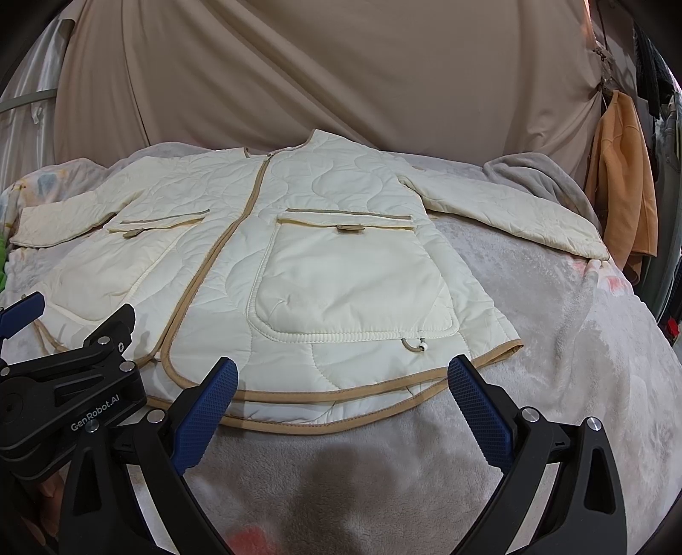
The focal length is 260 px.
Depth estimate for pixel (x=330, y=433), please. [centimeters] 12.4 centimeters
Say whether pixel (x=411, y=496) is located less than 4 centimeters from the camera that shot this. no
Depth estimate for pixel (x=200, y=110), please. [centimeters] 46.2 centimeters
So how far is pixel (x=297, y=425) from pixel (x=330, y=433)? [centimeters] 1.8 centimeters
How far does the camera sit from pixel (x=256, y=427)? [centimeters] 11.8 centimeters
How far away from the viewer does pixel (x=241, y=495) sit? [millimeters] 92 millimeters
